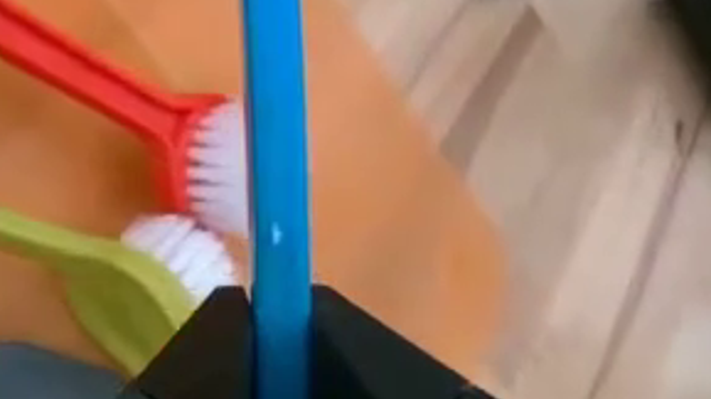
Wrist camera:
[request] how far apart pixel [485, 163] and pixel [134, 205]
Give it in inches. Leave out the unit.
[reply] 6.8
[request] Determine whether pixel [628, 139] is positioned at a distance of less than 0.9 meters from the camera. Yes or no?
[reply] yes
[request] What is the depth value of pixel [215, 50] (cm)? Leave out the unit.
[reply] 25.1
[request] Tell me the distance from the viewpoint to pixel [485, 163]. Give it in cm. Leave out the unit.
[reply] 34.9
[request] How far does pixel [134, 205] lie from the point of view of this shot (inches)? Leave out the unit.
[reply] 8.7
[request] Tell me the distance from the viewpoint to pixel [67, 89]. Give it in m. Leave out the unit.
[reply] 0.193
